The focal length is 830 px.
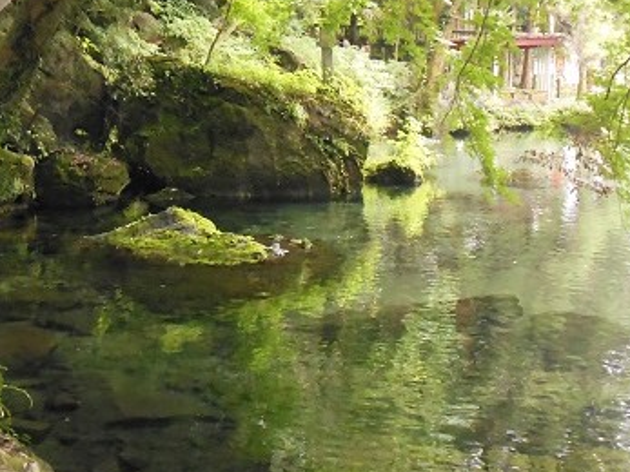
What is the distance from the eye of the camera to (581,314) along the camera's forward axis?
38.6 feet

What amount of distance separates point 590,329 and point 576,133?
4.15m

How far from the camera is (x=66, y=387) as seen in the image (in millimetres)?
8305

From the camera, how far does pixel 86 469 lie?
6672 millimetres

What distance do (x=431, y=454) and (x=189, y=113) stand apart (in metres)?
14.1

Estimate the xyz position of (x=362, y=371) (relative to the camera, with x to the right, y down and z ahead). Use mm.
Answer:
(510, 1481, 9287)

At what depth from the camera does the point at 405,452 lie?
7257 millimetres

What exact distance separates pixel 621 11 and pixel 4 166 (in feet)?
43.0

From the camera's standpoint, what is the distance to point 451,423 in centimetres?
797

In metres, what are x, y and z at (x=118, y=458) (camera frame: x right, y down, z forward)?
(-1.63, 1.84, 6.90)

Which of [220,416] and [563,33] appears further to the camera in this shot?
[563,33]

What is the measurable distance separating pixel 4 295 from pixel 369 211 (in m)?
9.86

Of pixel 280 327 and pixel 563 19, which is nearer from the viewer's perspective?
pixel 280 327

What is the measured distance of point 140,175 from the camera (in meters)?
20.4

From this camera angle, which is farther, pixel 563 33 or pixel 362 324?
pixel 563 33

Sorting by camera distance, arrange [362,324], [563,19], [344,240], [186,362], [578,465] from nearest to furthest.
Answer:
[578,465] → [186,362] → [362,324] → [344,240] → [563,19]

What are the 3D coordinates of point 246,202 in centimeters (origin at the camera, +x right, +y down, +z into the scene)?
(-166, -81, 1985)

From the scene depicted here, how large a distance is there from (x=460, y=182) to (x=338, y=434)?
17.4 metres

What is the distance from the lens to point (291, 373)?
30.0ft

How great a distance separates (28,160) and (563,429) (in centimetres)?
1301

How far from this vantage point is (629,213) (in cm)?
823

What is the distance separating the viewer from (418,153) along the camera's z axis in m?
24.9

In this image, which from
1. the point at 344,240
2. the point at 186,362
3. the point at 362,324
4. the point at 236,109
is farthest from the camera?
the point at 236,109
